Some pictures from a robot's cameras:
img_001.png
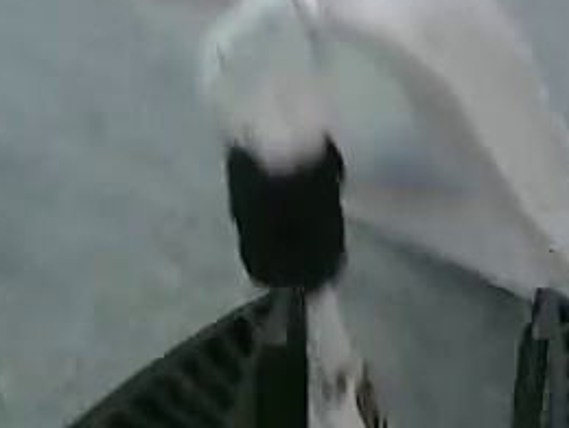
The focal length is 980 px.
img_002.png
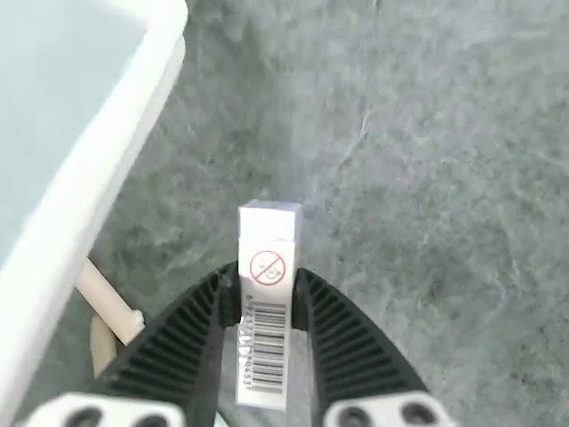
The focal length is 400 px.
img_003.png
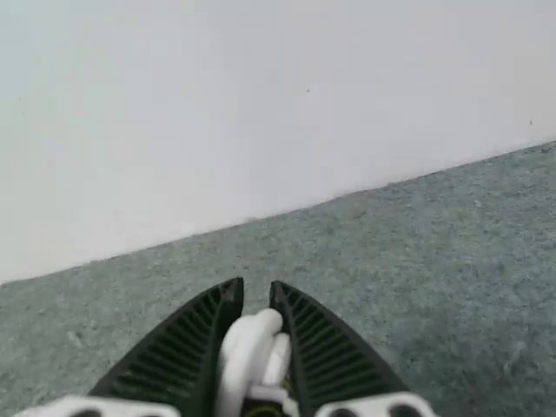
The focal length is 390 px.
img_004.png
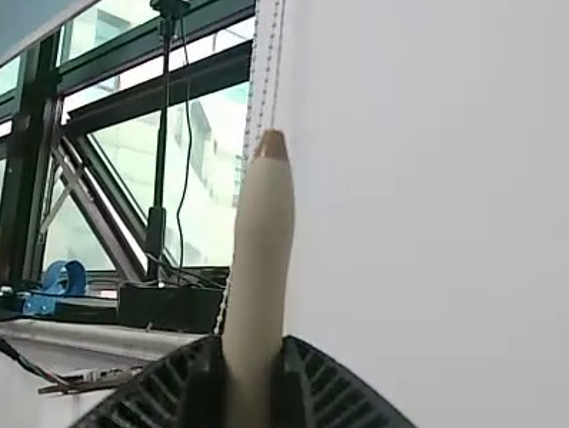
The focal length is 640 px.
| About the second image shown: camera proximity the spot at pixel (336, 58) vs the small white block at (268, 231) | The small white block at (268, 231). |
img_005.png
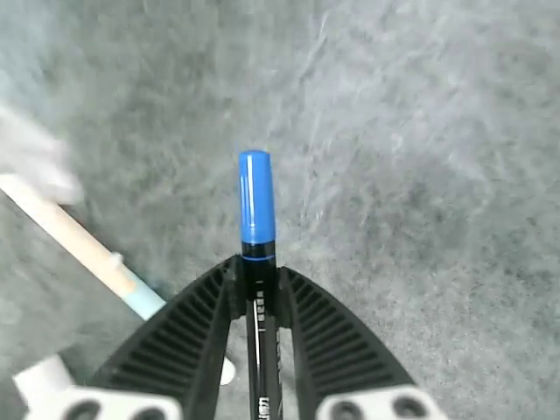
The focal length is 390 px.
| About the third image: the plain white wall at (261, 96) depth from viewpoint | 35.8 cm. |
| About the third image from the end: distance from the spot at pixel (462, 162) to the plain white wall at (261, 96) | 22.1 cm. |
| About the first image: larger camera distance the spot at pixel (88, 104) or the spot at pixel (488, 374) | The spot at pixel (88, 104). |
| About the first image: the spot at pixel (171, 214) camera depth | 36.3 cm. |
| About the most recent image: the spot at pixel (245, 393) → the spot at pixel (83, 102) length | 16.0 cm. |
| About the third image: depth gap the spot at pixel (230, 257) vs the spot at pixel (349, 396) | 31.0 cm. |
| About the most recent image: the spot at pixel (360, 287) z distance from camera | 18.8 cm. |
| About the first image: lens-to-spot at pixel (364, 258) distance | 33.1 cm. |
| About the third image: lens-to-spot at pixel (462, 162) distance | 41.3 cm. |
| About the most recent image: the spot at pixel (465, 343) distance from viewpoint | 18.7 cm. |
